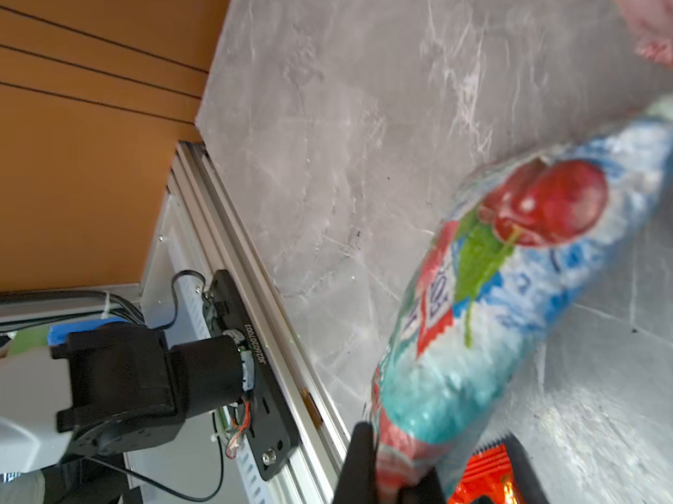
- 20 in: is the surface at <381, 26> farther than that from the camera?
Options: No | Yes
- No
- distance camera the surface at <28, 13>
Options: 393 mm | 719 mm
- 393 mm
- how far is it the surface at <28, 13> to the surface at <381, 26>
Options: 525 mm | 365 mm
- 365 mm
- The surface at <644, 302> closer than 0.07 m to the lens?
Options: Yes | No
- No
